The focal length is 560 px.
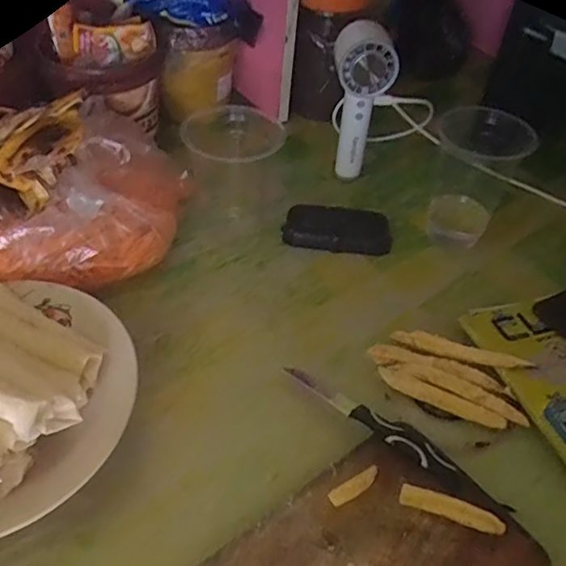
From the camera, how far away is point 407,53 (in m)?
1.088

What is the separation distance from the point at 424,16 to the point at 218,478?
0.918 meters

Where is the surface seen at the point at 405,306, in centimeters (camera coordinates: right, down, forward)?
(11.5, 2.2, 52.3)

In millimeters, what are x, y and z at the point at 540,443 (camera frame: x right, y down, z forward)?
(186, 116, 403)

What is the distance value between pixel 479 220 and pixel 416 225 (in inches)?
2.69

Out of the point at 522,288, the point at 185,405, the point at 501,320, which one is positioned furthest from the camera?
the point at 522,288

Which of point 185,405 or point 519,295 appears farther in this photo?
point 519,295

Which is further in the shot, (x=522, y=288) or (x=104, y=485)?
(x=522, y=288)

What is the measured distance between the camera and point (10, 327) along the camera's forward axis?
410 mm

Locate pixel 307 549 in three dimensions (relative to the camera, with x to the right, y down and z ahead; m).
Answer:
(0.015, 0.165, 0.345)

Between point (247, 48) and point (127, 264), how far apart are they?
1.129 ft

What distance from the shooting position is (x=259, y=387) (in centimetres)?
43.1

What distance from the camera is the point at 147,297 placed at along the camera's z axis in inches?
19.46

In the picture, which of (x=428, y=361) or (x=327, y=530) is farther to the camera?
(x=428, y=361)

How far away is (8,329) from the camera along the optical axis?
408 mm

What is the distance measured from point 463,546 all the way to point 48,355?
0.303m

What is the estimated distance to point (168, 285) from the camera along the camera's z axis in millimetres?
505

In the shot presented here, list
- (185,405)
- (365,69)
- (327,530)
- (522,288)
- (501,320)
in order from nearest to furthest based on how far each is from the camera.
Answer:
1. (327,530)
2. (185,405)
3. (501,320)
4. (365,69)
5. (522,288)

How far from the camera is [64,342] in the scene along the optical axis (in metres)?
0.409

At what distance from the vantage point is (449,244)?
0.564 meters

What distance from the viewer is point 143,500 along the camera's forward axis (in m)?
0.376

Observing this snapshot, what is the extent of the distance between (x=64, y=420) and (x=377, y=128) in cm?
56.6

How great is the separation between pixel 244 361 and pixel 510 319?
9.24 inches
